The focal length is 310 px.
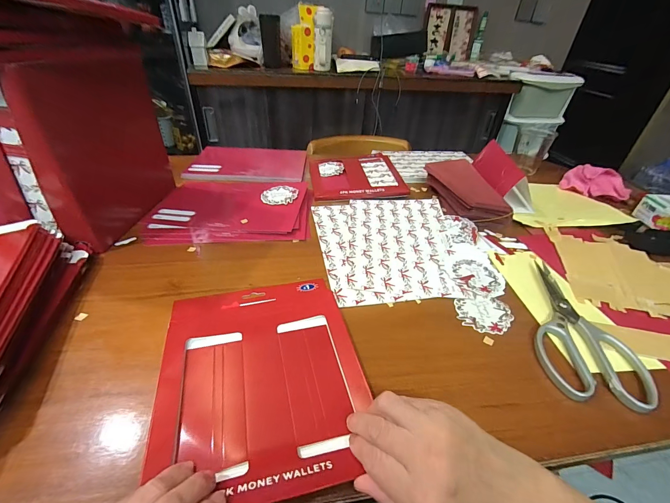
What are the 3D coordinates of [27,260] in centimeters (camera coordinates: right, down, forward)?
(-34.6, 1.0, 35.0)

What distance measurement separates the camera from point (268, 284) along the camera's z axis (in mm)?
426

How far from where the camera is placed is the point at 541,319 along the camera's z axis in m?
0.397

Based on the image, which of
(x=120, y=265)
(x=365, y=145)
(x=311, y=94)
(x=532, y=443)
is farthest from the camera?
(x=311, y=94)

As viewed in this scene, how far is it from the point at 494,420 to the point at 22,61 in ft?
1.964

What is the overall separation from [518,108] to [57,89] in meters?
1.591

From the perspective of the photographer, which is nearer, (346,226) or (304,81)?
(346,226)

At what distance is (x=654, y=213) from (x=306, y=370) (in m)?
0.699

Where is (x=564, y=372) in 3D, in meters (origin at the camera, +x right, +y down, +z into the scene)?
(0.255, 0.133, 0.343)

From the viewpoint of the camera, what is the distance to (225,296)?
400mm

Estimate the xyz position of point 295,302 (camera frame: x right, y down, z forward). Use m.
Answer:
(-0.050, 0.065, 0.397)

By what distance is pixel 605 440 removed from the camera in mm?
285

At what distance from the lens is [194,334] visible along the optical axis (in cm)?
35.0

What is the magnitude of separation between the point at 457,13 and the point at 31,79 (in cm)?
159.8

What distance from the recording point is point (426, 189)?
0.671 metres

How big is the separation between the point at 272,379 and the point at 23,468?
20.3 centimetres

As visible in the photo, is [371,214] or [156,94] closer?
[371,214]

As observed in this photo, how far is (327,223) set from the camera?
54.3cm

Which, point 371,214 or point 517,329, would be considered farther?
point 371,214

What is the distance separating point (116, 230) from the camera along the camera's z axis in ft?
1.643

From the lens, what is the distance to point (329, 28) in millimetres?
1135

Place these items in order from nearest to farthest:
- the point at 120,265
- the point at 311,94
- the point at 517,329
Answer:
the point at 517,329, the point at 120,265, the point at 311,94

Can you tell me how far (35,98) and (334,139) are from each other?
0.836 m
